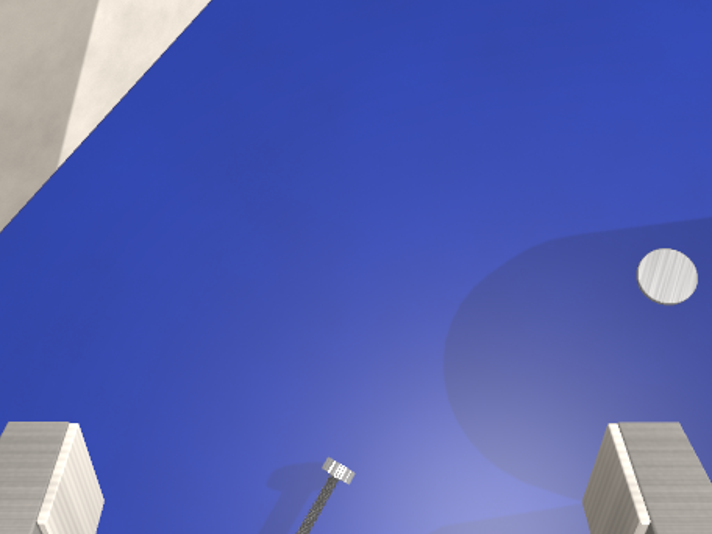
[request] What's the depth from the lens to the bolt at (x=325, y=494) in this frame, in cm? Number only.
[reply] 23.4
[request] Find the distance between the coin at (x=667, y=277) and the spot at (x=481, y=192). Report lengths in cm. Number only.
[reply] 6.4
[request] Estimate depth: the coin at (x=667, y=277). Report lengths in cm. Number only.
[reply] 25.2
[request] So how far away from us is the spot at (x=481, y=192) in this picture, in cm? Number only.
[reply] 26.7
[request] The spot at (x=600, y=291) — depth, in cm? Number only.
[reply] 25.4
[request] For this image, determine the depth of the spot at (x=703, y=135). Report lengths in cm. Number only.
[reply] 26.9
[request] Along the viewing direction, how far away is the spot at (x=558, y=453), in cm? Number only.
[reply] 23.9
